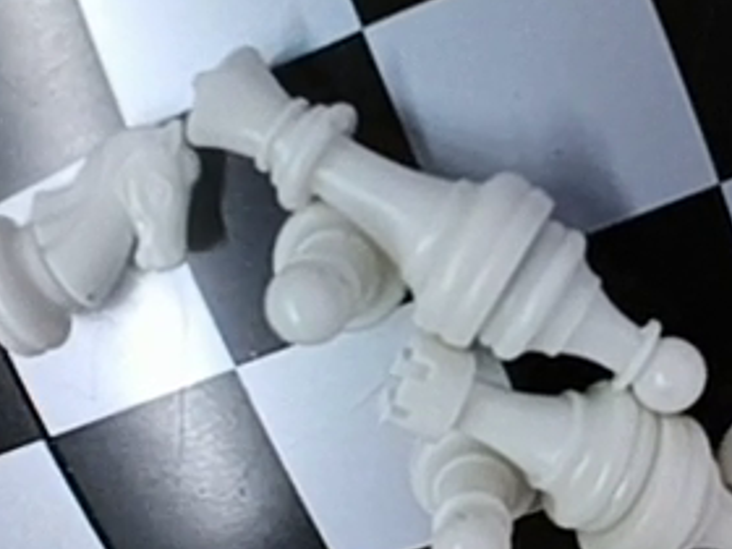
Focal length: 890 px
Give the depth of point (623, 479) relative to the camera. (Unit: cm)
about 9.0 cm
Distance, point (380, 338) to point (623, 479) (cm)?
about 3.4 cm
how far away is point (380, 338) from the camera in this shot
(Unit: cm)
about 10.7 cm
Estimate the distance between the camera and point (105, 98). (Unit: cm)
about 10.6 cm
Depth reading at point (338, 312) (cm)?
about 9.6 cm
